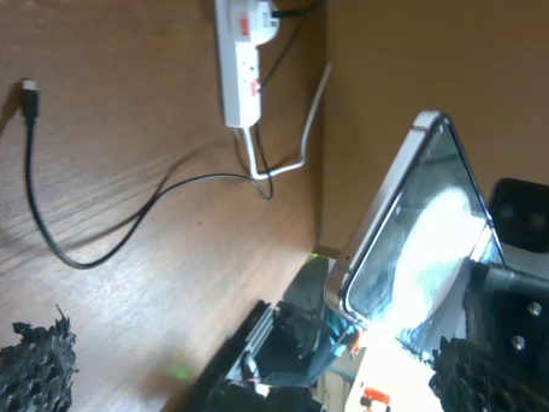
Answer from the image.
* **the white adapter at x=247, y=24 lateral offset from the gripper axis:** 1.8 cm left
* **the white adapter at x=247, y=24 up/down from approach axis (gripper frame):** 7.4 cm up
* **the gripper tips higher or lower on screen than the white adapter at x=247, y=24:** lower
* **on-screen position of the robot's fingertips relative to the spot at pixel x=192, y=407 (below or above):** above
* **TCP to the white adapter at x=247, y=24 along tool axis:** 40.8 cm
